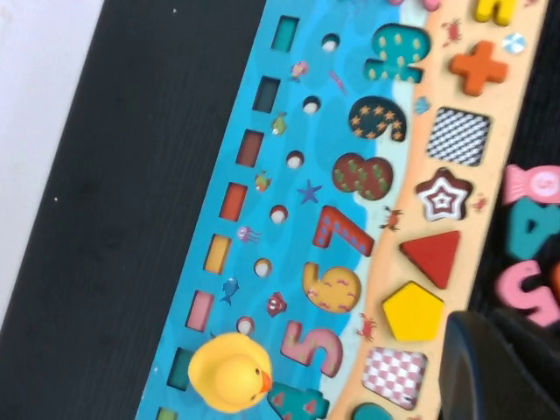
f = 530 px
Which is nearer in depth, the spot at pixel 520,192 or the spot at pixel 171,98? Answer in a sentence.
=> The nearer one is the spot at pixel 520,192.
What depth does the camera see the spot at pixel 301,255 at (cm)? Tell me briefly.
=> Somewhere near 33.7 cm.
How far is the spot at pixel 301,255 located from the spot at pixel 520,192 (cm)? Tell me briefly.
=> ~13.7 cm
